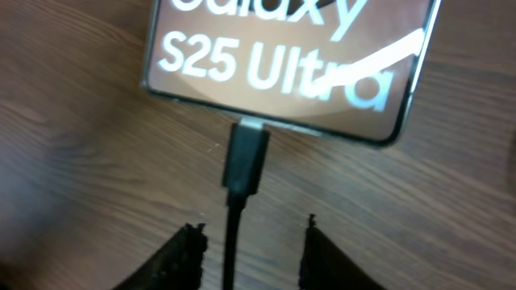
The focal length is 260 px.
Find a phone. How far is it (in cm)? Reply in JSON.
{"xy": [307, 64], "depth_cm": 6.6}
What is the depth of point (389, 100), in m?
0.062
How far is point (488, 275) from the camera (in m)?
0.233
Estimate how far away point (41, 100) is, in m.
0.374
